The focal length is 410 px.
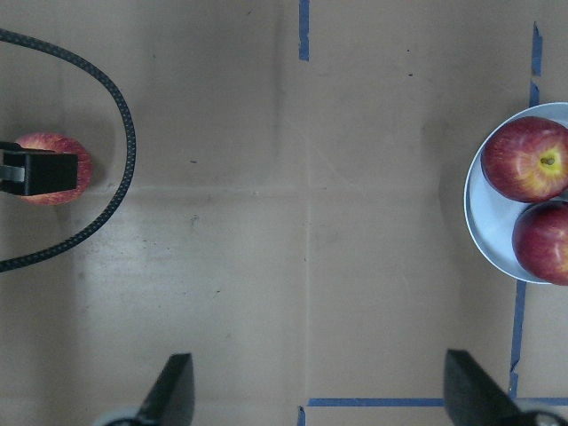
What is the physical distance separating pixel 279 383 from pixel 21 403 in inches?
11.52

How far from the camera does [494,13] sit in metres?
0.406

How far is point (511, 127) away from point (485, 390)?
1.042 feet

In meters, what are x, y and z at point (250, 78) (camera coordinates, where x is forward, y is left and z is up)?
(0.417, 0.035, 0.137)

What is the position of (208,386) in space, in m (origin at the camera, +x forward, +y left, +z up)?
(0.461, 0.086, -0.193)

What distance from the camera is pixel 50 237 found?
440 millimetres

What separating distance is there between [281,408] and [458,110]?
37.4cm

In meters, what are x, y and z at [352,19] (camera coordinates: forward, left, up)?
(0.408, -0.067, 0.194)

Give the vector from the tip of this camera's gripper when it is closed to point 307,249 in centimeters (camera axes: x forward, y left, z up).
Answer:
(27.9, -1.2, 2.0)

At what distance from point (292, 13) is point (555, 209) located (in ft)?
1.034

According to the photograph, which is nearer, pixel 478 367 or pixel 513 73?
pixel 478 367

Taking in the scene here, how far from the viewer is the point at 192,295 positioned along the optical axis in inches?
17.62

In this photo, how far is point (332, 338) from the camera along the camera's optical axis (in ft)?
1.484

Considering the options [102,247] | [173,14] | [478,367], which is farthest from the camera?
[102,247]

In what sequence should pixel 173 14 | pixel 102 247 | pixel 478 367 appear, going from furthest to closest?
pixel 102 247
pixel 173 14
pixel 478 367

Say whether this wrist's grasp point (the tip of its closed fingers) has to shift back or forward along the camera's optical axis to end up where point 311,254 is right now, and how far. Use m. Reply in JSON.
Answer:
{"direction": "forward", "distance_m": 0.280}

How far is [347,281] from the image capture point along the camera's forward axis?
44.4 centimetres

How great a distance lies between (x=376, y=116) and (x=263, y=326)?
253 mm

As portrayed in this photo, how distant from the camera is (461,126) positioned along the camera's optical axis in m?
0.421

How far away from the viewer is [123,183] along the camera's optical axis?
0.431 metres

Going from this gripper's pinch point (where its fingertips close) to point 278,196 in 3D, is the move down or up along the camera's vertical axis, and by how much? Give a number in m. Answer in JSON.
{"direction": "up", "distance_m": 0.076}

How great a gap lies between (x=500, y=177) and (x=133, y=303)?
392 mm

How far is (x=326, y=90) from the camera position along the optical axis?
418 millimetres

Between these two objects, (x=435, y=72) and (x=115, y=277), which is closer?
(x=435, y=72)

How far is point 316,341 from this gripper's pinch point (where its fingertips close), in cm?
30.5

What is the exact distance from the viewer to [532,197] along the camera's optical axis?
1.210 ft

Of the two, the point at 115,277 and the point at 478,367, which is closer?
the point at 478,367
